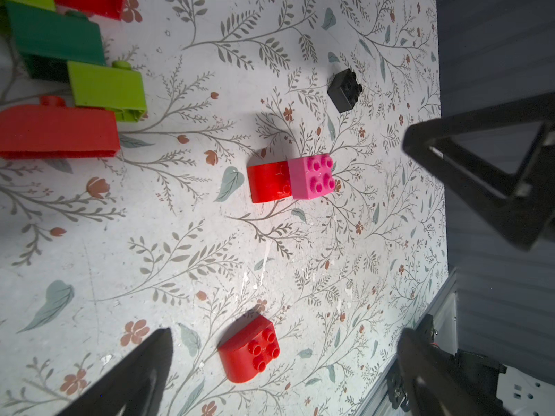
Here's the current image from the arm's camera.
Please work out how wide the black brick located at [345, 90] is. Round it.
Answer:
roughly 0.04 m
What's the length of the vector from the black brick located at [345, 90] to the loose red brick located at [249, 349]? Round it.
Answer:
I get 0.27 m.
